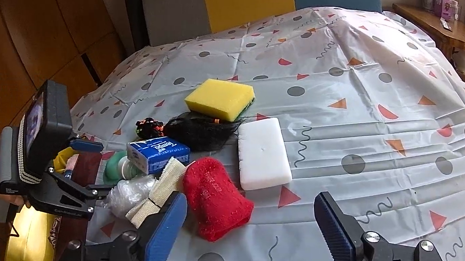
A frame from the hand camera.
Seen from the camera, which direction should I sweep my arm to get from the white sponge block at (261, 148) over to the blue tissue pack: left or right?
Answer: left
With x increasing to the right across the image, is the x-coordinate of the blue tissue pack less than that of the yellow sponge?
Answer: yes
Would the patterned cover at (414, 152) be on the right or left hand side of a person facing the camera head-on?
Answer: left
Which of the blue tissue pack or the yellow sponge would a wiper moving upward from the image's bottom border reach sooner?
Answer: the blue tissue pack
